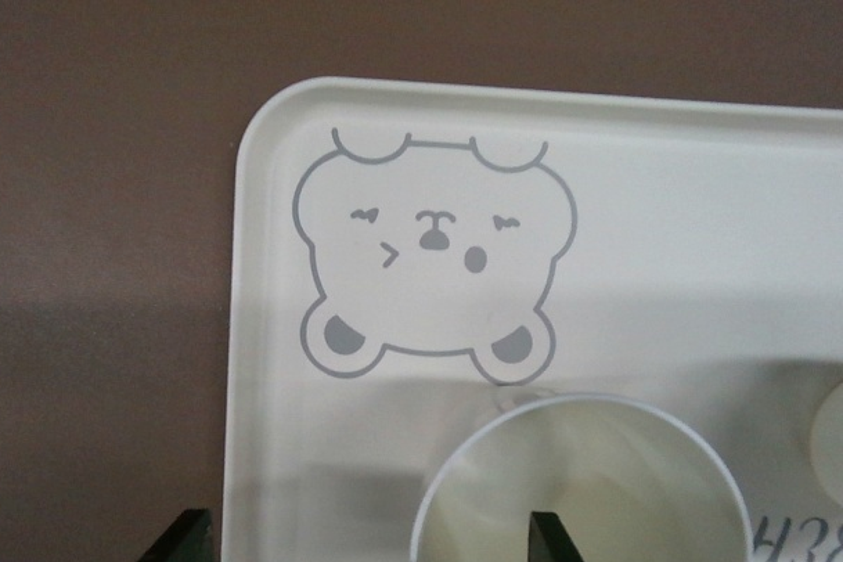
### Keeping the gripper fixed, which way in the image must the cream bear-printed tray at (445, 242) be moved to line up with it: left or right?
left

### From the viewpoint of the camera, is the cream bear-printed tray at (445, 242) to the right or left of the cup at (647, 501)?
left

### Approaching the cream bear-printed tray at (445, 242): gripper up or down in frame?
up

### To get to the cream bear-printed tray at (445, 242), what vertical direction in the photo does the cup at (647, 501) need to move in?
up

